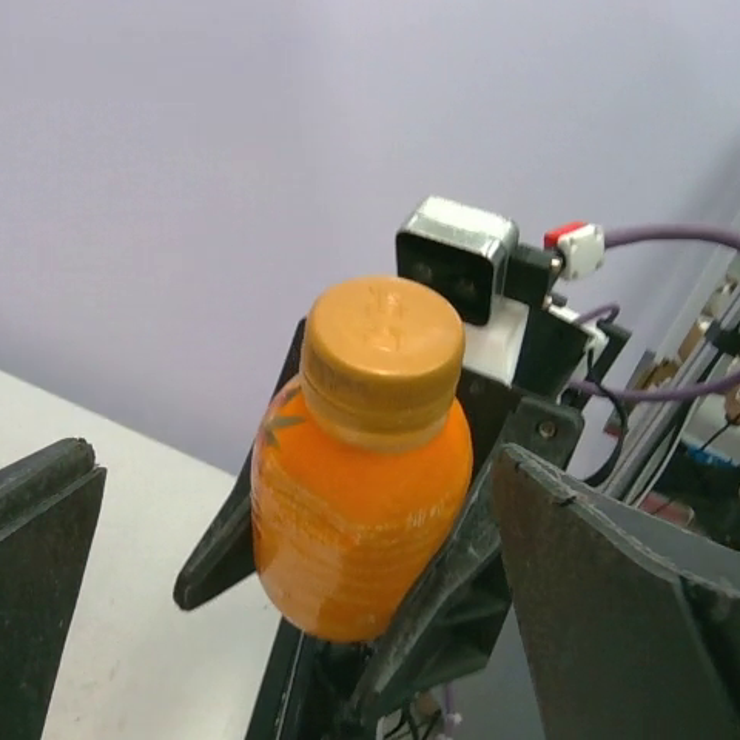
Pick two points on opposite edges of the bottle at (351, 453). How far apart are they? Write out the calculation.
True span ≈ 6.0 cm
Edge pixels: (266, 416), (462, 502)
Span in pixels = √((462 - 266)² + (502 - 416)²) = 214 px
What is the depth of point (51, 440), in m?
0.769
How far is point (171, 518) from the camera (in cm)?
73.0
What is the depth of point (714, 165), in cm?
74.5
